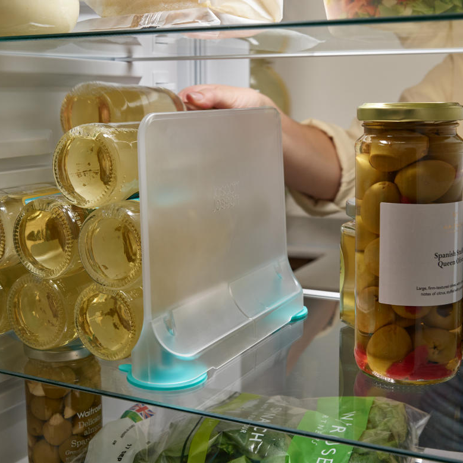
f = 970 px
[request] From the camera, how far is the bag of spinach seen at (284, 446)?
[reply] About 75.3 centimeters.
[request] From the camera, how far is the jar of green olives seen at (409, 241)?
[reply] About 64.0 centimeters.
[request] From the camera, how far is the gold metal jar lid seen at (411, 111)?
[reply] About 62.6 centimeters.
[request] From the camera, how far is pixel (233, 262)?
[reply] About 77.0 centimeters.
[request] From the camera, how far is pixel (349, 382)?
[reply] About 69.9 centimeters.
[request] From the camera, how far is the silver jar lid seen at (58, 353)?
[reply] About 76.9 centimeters.
